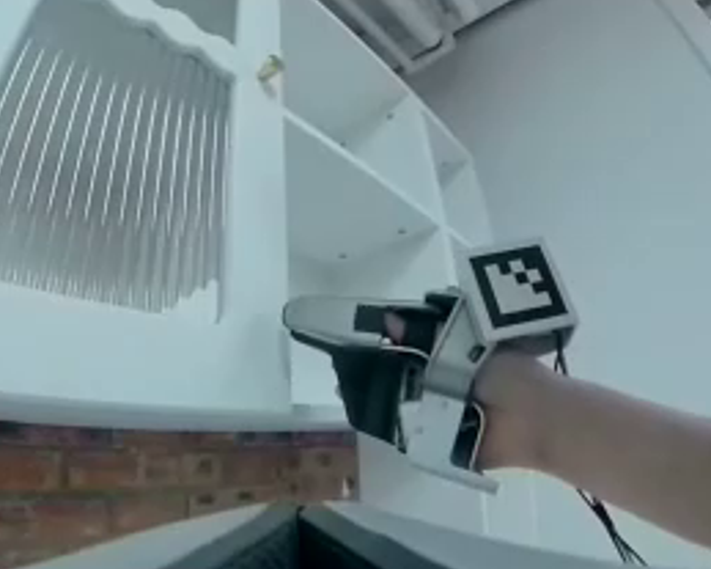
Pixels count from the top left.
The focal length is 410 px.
Given pixel (x=564, y=31) and the door seen at (x=94, y=163), the farther one from the lens is pixel (x=564, y=31).
The real-world distance between the door seen at (x=94, y=163) and pixel (x=1, y=39) is approximately 10.8 cm.
The range from the camera to pixel (x=437, y=463) is 23.7 cm.
The camera's distance to pixel (x=166, y=207) is greater than its distance to pixel (x=56, y=375) by 9.8 cm.
Depth-wise, pixel (x=182, y=496) exceeds pixel (x=1, y=39) by 32.4 cm.
The depth at pixel (x=665, y=248) is 101.2 cm.
